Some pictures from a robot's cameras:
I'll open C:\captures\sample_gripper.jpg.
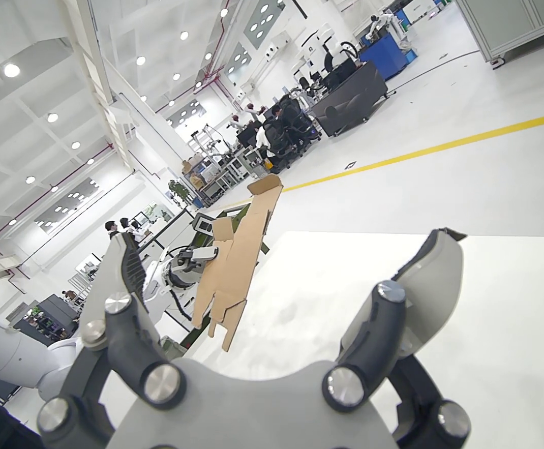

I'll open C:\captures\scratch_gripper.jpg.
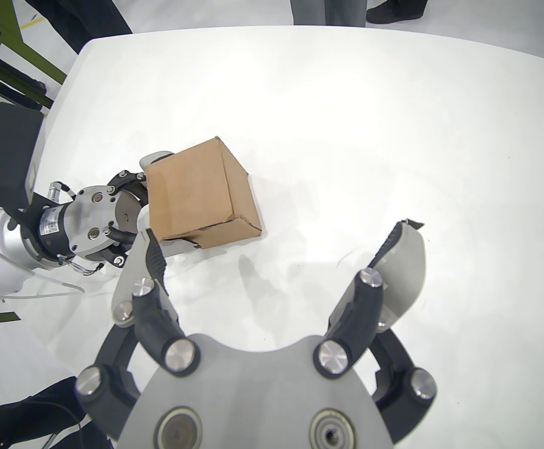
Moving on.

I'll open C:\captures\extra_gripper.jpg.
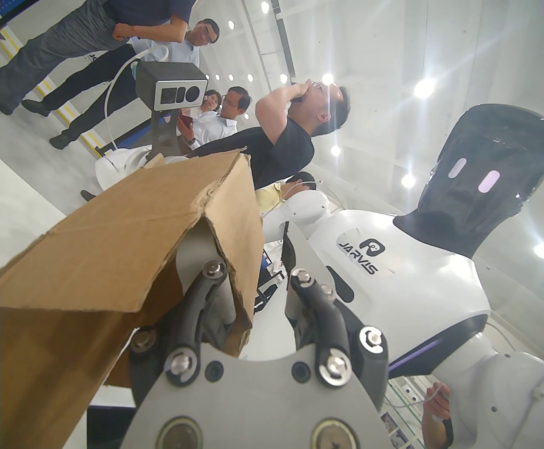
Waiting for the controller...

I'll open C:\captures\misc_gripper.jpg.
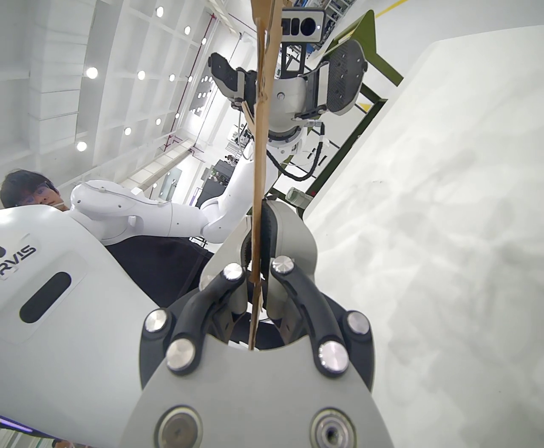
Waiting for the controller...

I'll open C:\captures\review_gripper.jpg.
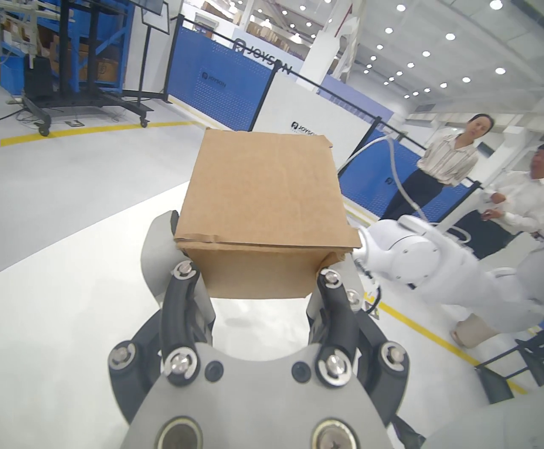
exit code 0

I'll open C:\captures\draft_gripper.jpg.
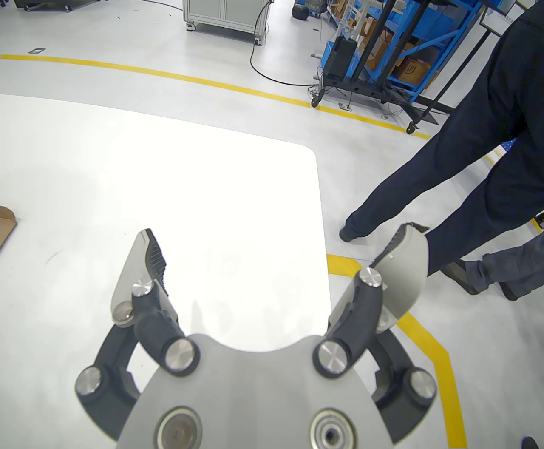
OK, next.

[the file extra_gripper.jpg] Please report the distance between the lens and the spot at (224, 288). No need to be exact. 89mm
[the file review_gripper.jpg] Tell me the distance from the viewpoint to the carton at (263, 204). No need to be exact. 97mm
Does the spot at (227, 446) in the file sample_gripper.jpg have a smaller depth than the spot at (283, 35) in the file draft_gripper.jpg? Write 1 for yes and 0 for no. 1
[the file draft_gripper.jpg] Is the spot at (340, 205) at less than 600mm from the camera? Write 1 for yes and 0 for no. 0
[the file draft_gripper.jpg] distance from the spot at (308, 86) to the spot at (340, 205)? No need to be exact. 1473mm
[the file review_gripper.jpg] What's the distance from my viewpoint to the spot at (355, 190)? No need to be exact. 2936mm
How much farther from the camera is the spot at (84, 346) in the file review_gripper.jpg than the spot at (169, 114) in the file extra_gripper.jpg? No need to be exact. 41mm
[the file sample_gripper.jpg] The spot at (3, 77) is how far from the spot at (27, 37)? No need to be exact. 692mm
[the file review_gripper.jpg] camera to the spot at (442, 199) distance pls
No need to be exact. 2553mm
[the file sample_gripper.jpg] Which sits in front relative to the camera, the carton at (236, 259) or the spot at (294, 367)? the carton at (236, 259)
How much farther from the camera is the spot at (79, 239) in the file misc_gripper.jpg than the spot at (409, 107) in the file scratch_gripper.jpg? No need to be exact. 74mm
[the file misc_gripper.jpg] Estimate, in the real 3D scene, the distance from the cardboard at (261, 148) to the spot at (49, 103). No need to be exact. 4395mm
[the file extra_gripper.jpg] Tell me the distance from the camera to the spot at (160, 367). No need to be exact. 63mm
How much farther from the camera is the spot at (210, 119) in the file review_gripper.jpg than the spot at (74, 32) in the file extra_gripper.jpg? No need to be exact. 2139mm
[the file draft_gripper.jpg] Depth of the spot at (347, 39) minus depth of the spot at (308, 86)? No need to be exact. -406mm
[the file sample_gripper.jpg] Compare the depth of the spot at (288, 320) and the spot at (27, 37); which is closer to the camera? the spot at (288, 320)
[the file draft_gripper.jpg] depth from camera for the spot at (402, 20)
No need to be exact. 1673mm
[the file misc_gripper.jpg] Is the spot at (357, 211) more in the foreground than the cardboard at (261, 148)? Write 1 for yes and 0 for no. 0
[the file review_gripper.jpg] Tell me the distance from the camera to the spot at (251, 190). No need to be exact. 101mm
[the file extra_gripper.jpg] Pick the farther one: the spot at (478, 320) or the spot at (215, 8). the spot at (215, 8)
